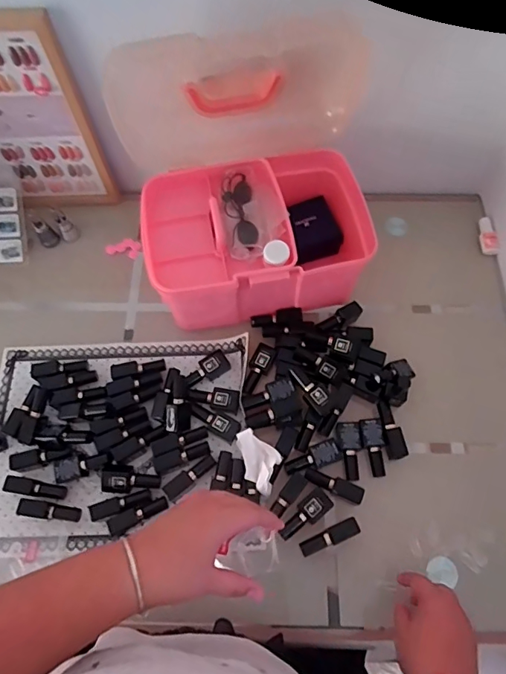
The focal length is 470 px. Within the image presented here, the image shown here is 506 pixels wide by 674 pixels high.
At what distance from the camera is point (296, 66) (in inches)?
23.27

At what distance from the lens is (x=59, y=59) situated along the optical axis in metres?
0.600

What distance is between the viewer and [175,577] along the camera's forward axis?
40.0 cm

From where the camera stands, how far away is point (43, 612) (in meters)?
0.351

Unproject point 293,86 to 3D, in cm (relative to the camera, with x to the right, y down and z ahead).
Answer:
(5.3, -33.0, 61.9)

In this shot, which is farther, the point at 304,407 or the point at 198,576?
the point at 304,407

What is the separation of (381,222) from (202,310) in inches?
14.41

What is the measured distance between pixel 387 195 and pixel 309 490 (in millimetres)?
517

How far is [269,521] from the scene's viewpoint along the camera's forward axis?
44.8cm

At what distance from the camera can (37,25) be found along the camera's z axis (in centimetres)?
55.4

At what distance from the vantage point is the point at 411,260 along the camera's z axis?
0.824 metres

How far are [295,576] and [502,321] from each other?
493 mm

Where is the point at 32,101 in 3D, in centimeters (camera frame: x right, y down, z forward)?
(-30.4, -32.5, 64.7)

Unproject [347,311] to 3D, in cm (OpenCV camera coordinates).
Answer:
(14.2, -3.9, 70.8)

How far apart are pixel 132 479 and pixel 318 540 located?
255 millimetres

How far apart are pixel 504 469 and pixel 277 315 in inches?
15.24

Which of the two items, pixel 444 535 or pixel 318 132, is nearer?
pixel 444 535

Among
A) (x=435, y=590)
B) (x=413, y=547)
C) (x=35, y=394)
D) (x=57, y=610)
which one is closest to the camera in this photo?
(x=57, y=610)

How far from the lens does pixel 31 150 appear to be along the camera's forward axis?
72.8cm

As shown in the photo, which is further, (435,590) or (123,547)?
(435,590)

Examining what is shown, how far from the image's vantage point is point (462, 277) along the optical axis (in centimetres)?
78.8

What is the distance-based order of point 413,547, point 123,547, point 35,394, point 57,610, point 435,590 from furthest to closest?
point 35,394
point 413,547
point 435,590
point 123,547
point 57,610

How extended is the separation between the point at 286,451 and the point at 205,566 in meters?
0.250
